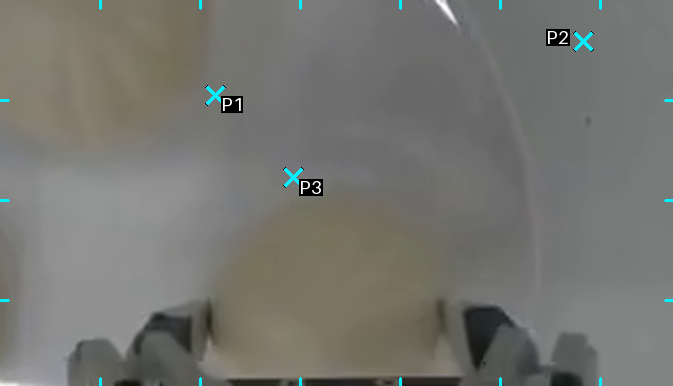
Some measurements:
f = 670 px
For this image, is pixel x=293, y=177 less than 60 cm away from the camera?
Yes
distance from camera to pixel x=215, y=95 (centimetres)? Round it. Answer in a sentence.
The depth is 25 cm.
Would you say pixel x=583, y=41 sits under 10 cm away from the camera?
No
